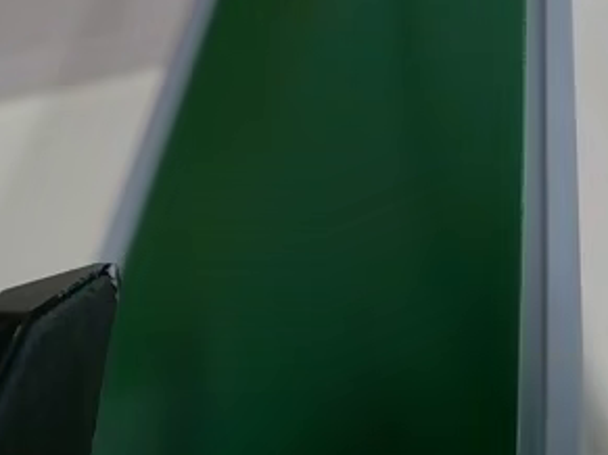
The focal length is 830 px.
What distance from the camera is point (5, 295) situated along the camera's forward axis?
89 mm

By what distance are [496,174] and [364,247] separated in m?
0.028

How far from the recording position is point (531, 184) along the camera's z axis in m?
0.147

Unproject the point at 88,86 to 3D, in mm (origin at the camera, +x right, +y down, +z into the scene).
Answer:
(-80, -53, 311)

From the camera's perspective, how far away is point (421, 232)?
0.143 meters

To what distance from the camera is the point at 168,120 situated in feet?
0.567

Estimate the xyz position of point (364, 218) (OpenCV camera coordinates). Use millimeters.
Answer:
(11, -2, 147)

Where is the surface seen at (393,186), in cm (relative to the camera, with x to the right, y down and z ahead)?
(1.7, -0.7, 15.1)

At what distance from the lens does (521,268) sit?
13.6 centimetres

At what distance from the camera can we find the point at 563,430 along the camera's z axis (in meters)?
0.118

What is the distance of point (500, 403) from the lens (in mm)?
122

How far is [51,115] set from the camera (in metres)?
0.306

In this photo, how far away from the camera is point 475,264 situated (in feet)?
0.451
